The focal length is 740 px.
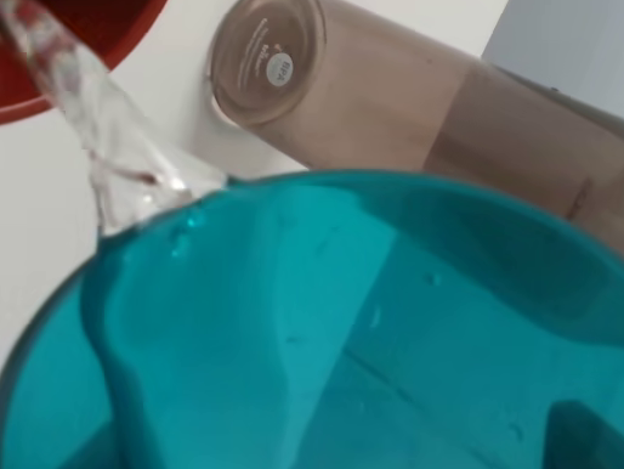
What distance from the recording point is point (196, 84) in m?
0.280

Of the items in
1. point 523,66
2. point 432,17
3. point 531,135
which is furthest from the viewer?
point 523,66

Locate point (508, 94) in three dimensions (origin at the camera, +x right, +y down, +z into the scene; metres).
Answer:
(0.061, -0.043, 0.227)

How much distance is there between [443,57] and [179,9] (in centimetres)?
9.2

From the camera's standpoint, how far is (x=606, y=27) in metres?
0.523

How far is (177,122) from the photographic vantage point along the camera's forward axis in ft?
0.931

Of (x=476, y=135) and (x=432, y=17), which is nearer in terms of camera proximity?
(x=476, y=135)

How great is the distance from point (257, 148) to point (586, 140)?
0.501ft

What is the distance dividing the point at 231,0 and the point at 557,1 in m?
0.351

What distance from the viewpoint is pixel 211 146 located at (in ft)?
0.996

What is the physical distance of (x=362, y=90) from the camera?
9.81 inches

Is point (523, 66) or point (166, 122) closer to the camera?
point (166, 122)

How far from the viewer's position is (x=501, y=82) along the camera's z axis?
23.1cm

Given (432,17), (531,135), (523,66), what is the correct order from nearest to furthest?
(531,135), (432,17), (523,66)

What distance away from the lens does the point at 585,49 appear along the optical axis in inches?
20.83

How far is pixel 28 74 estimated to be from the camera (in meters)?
0.159

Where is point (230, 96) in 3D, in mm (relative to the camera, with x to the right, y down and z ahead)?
(-30, -51, 275)

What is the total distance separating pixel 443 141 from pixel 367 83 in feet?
0.119

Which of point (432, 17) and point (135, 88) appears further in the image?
point (432, 17)

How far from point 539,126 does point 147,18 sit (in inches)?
4.76

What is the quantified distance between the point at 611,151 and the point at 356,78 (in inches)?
3.43

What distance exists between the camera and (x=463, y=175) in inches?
8.88

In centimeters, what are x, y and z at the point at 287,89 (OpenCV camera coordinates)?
(-0.9, -5.2, 26.4)
